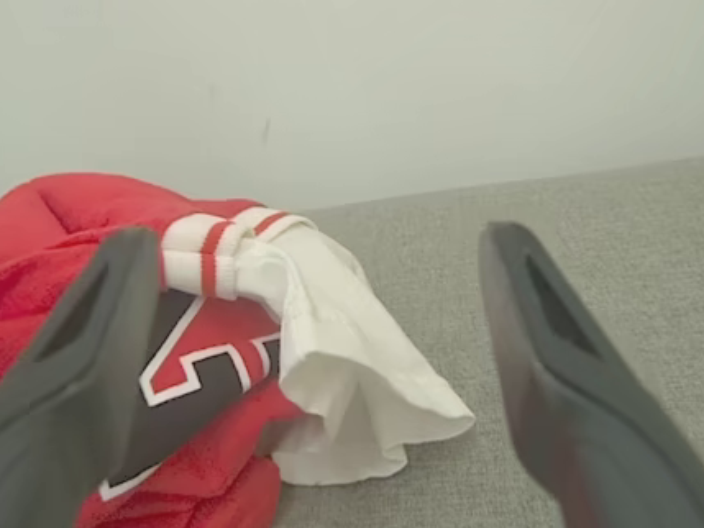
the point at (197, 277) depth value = 0.214 m
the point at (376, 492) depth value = 0.258 m
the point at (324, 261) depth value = 0.230 m
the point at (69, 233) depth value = 0.260 m
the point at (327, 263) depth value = 0.229 m
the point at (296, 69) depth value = 0.576 m
